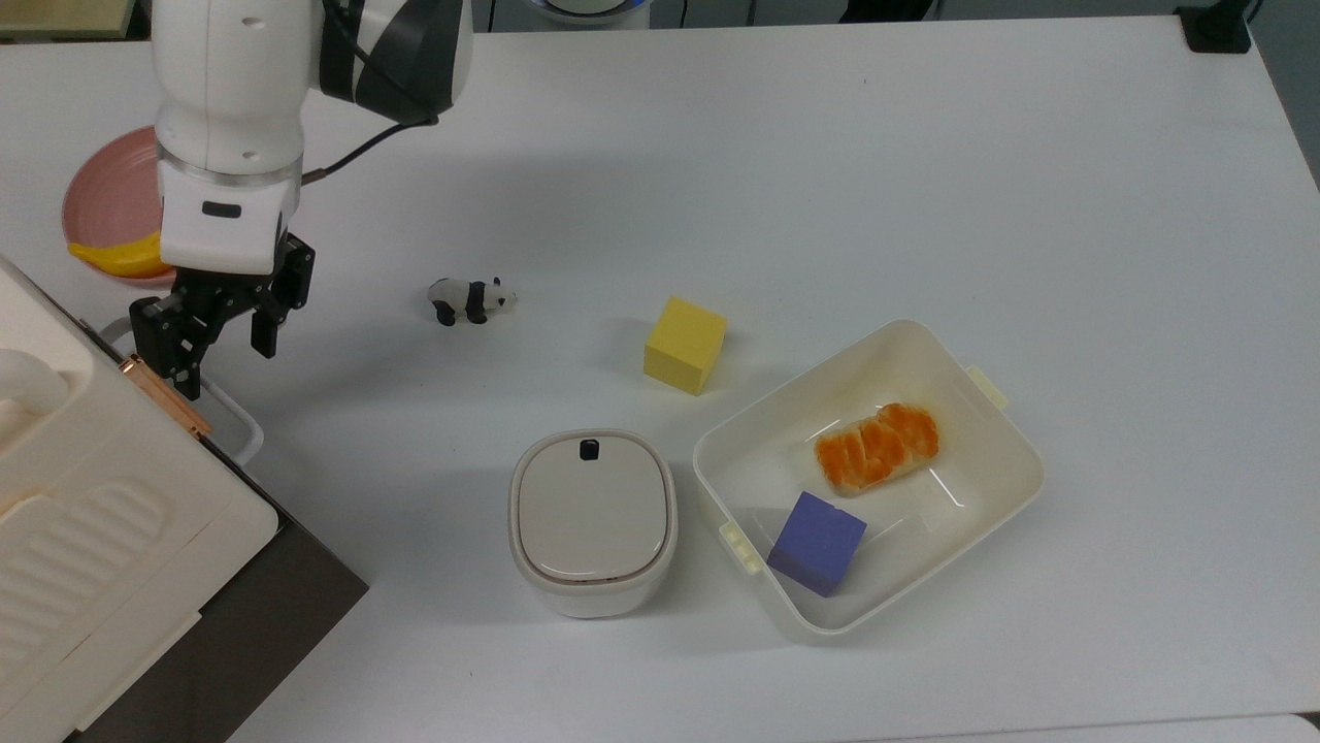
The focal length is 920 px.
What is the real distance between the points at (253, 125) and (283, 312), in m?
0.219
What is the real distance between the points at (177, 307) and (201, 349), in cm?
4.8
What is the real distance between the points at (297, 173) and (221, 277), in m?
0.092
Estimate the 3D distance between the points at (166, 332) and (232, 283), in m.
0.057
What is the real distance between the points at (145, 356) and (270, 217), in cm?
17.3
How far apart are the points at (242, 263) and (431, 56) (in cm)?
17.9
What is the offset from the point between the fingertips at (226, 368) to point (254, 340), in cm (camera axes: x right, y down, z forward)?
1.3, -2.4, 2.2
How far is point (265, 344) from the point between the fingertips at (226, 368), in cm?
3.6
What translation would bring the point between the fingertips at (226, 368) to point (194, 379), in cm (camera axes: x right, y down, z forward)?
-0.3, 0.8, -4.5
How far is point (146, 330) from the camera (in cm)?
63.0
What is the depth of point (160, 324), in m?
0.621
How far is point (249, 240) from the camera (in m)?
0.559
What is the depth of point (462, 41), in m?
0.612
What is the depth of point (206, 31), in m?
0.498
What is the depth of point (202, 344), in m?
0.664
